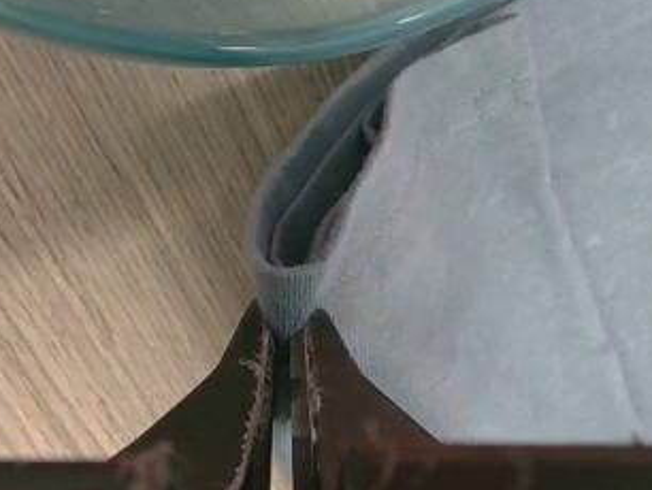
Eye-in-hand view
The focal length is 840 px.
- Hey, which is nearer the camera, the point at <518, 352> or the point at <5, 1>?
- the point at <5, 1>
- How far is the point at <612, 75> away from the point at <518, 352>?
- roughly 79 mm
- Is the point at <621, 405> further back in the scene than the point at <612, 75>? Write 1 for yes and 0 for no.
- 1
- I'm trying to figure out if the point at <542, 341> or the point at <152, 395> is closer to the camera. Which?
- the point at <152, 395>
- Compute the norm of the vector from the point at <459, 241> to the point at <5, 1>.
- roughly 148 mm
- What distance is the point at <459, 241> from the camera at?
- roughly 214 mm
